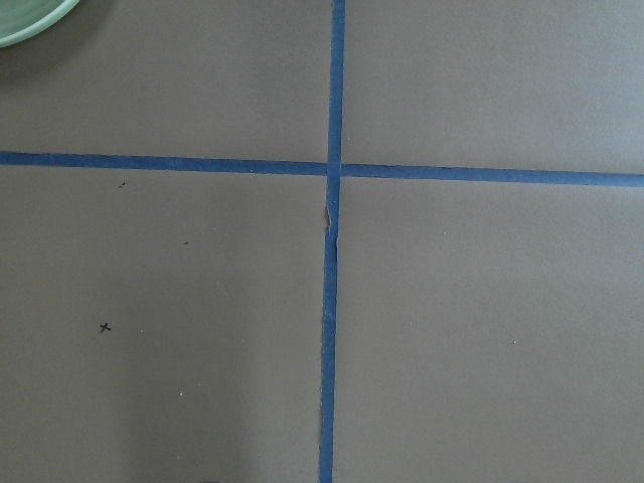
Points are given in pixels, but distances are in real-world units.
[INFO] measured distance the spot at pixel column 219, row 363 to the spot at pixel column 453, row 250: 20 cm.
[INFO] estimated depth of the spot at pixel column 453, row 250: 36 cm.
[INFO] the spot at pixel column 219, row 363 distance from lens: 35 cm.
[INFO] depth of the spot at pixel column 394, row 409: 35 cm.
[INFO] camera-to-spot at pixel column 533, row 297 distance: 36 cm.
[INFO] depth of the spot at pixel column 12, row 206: 35 cm.
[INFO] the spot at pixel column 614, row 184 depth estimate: 37 cm.
